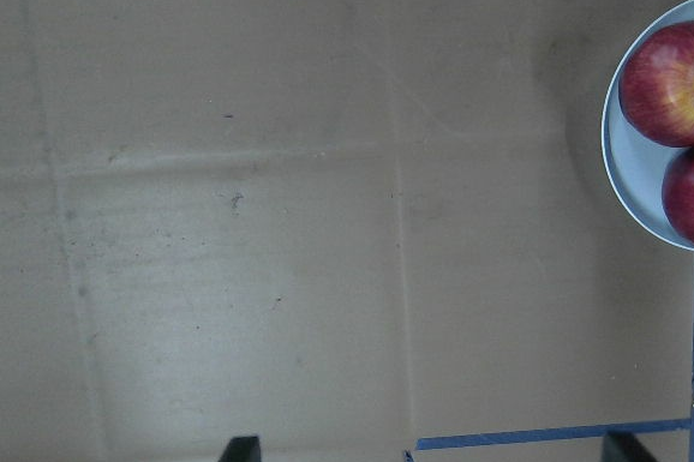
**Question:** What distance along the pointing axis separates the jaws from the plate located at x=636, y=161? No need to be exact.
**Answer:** 26 cm

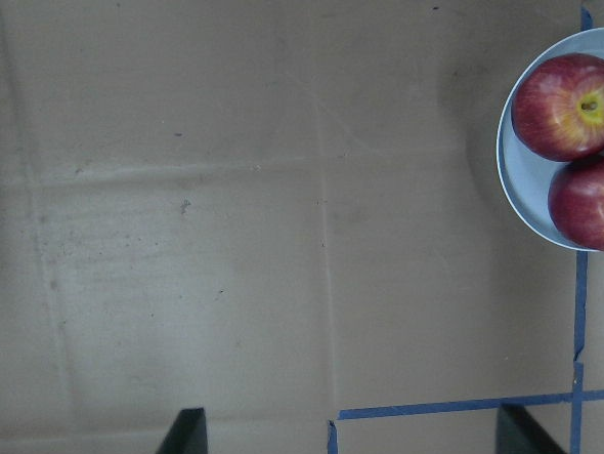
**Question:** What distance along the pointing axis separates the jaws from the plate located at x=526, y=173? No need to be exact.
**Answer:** 26 cm

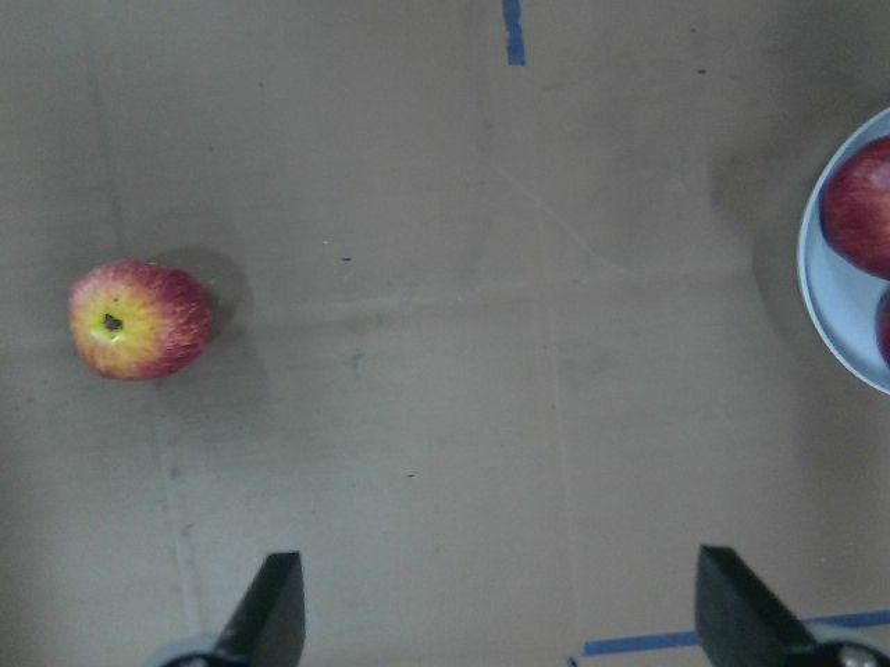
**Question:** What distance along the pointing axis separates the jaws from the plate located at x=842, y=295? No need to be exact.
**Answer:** 24 cm

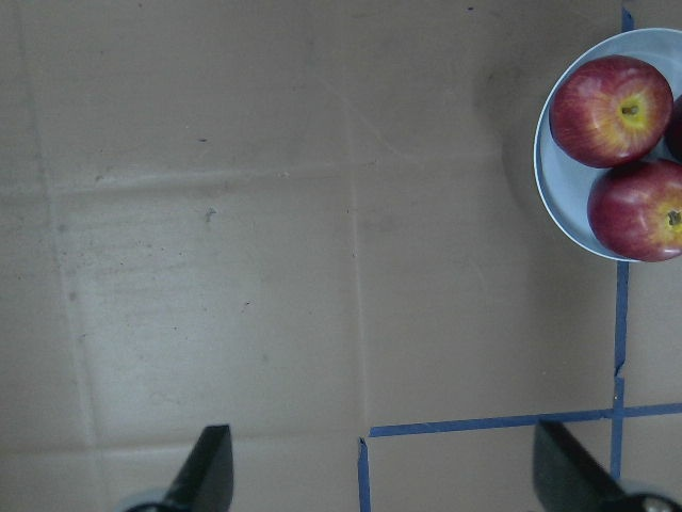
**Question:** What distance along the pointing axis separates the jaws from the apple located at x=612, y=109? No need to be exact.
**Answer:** 20 cm

